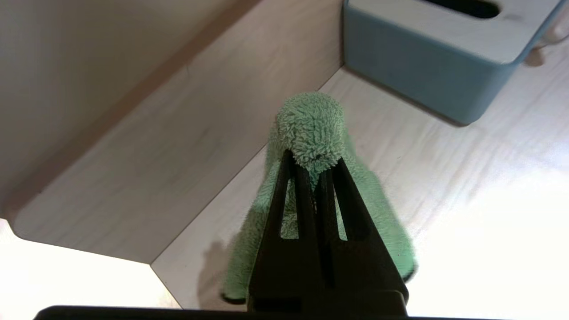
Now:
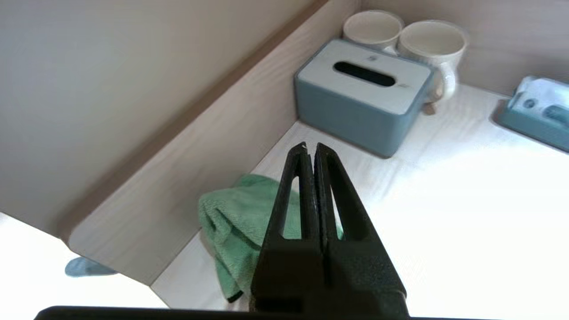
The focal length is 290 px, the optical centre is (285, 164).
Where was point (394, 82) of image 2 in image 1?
[497, 11]
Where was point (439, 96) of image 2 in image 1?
[560, 38]
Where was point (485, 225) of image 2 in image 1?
out of view
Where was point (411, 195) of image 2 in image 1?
[494, 182]
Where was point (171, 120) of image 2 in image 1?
[157, 60]
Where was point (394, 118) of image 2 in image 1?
[493, 68]
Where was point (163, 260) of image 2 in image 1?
[164, 237]
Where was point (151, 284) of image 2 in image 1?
[151, 262]
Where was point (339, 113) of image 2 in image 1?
[403, 58]
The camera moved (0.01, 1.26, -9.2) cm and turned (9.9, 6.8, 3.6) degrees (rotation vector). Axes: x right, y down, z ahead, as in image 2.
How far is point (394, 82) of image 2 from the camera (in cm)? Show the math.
In image 1: (497, 11)
Lens distortion: small
With the camera's turn undone = (497, 11) rotated by (-9.9, -6.8, -3.6) degrees = (429, 68)
Disparity in x = 429 - 394 = 35 px
Pixels from centre = 429 - 285 = 144 px
Depth = (focal length · move right - pixels from centre · move ahead) / disparity = (290 · 0.01 - 144 · (-9.2)) / 35 = (2.9 - (-1324.8)) / 35 = 1327.7 / 35 = 37.9 cm
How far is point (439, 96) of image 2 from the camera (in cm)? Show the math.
In image 1: (560, 38)
Lens distortion: small
With the camera's turn undone = (560, 38) rotated by (-9.9, -6.8, -3.6) degrees = (483, 89)
Disparity in x = 483 - 439 = 44 px
Pixels from centre = 483 - 285 = 198 px
Depth = (focal length · move right - pixels from centre · move ahead) / disparity = (290 · 0.01 - 198 · (-9.2)) / 44 = (2.9 - (-1821.6)) / 44 = 1824.5 / 44 = 41.5 cm
